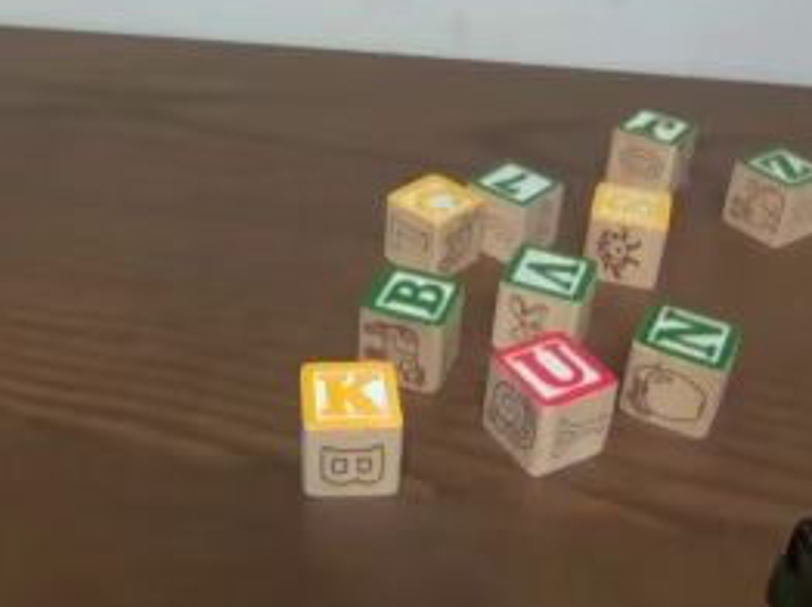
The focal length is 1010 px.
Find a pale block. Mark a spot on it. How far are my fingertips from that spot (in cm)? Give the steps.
Where the fingertips would meet: pixel (270, 577), depth ≈ 9.5 cm
Pale block: pixel (351, 410), depth ≈ 30.6 cm
Forward = object depth − fingertip depth = 30.6 − 9.5 = 21.1 cm
Right of the fingertips ≈ 2.2 cm
Down from the fingertips ≈ 2.4 cm
Straight-line distance = √(forward² + right² + down²) = √(21.1² + 2.2² + 2.4²) = 21.3 cm
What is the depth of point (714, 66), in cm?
58.1
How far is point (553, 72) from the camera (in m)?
0.593
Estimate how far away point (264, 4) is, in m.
0.622
